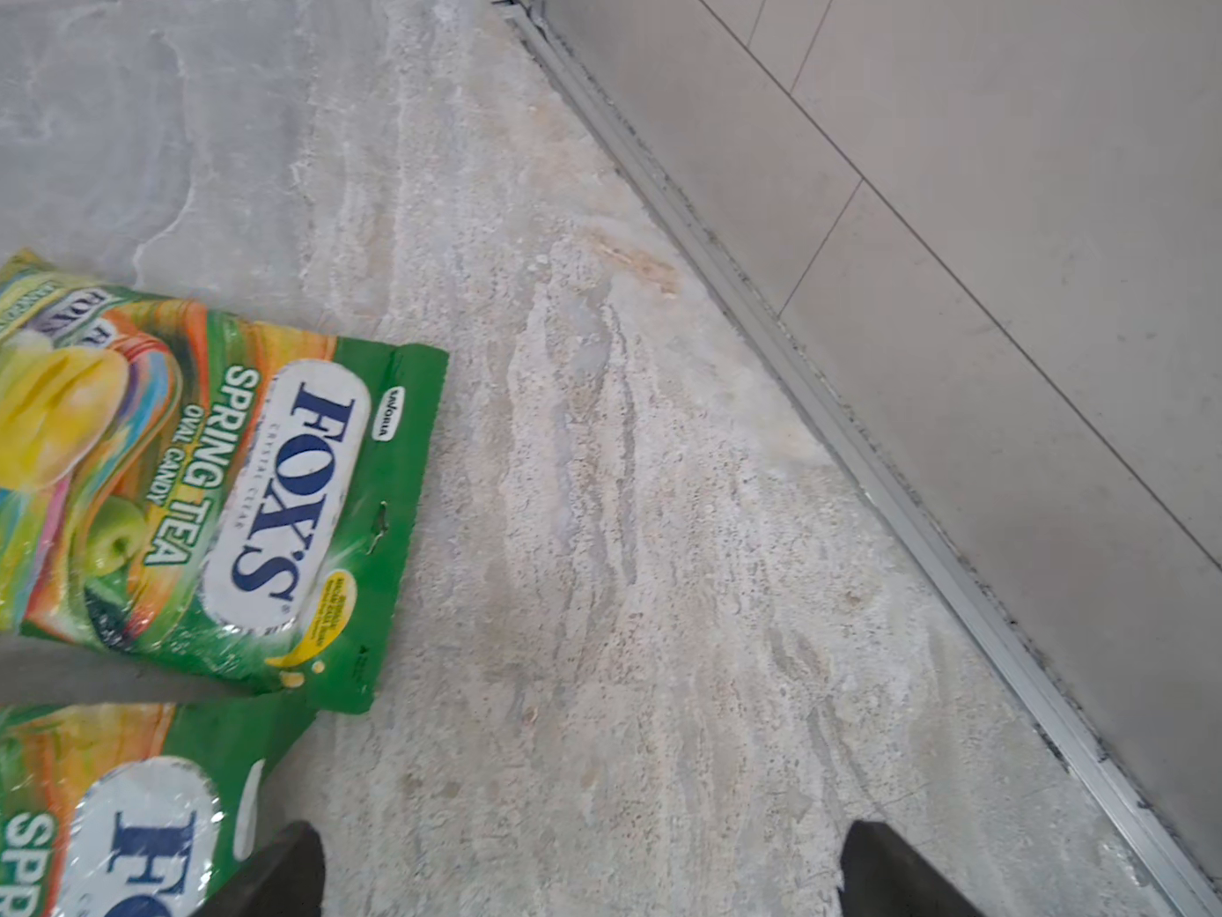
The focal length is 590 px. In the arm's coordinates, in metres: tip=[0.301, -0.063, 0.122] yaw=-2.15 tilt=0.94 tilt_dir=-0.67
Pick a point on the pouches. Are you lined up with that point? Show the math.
Pouches: at (149, 489)
Going straight down, the gripper lands at: (534, 848)
Gap right in the image ~ -0.133 m
Gap up in the image ~ 0.101 m
Image right, in the arm's axes = (cos(yaw), sin(yaw)) = (cos(-2.15), sin(-2.15)) = (-0.547, -0.837)
Image up, in the arm's axes = (-sin(yaw), cos(yaw)) = (0.837, -0.547)
Move = gap right * image right + gap up * image up = -0.133 * (-0.547, -0.837) + 0.101 * (0.837, -0.547) = (0.157, 0.056) m
Goal = tip + move = (0.301, -0.063) + (0.157, 0.056) = (0.458, -0.007) m
Length of the move = sqrt(0.157**2 + 0.056**2) = 0.167 m
Lined up (within 0.02 m)? 0.167 >= 0.02, so no
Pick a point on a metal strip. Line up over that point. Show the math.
Metal strip: at (908, 515)
Going straight down, the gripper lands at: (534, 848)
Gap right in the image ~ 0.177 m
Gap up in the image ~ 0.129 m
Image right, in the arm's axes = (cos(yaw), sin(yaw)) = (cos(-2.15), sin(-2.15)) = (-0.547, -0.837)
Image up, in the arm's axes = (-sin(yaw), cos(yaw)) = (0.837, -0.547)
Move = gap right * image right + gap up * image up = 0.177 * (-0.547, -0.837) + 0.129 * (0.837, -0.547) = (0.011, -0.219) m
Goal = tip + move = (0.301, -0.063) + (0.011, -0.219) = (0.312, -0.282) m
Length of the move = sqrt(0.011**2 + (-0.219)**2) = 0.219 m
Lined up before the move (within 0.02 m)? 0.219 >= 0.02, so no
